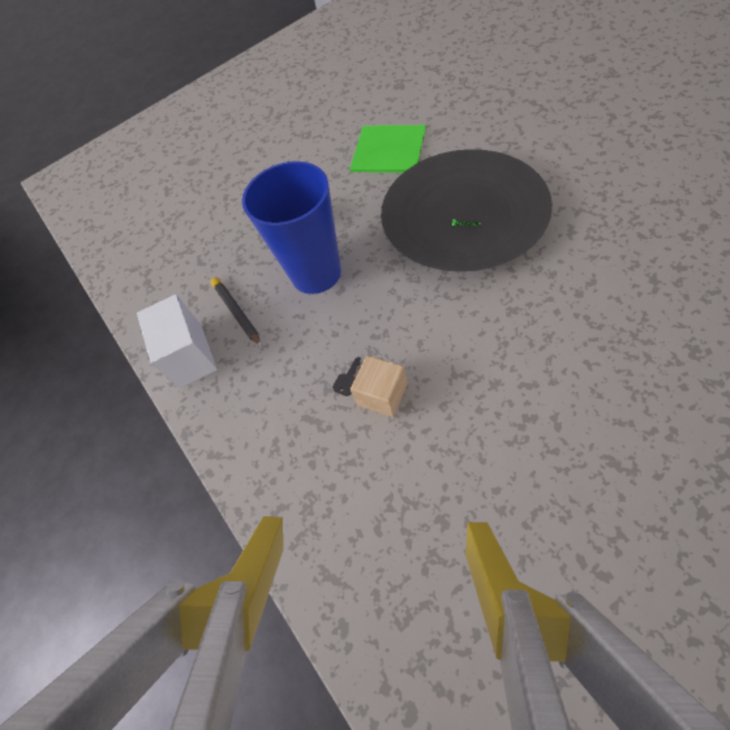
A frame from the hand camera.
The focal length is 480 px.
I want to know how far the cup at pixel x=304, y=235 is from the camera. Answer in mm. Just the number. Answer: 430
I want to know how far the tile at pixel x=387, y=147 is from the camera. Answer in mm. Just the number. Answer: 604
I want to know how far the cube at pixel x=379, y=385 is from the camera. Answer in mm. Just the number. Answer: 412
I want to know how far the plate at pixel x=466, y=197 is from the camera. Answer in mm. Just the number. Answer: 543
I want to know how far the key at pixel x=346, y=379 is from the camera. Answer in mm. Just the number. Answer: 457
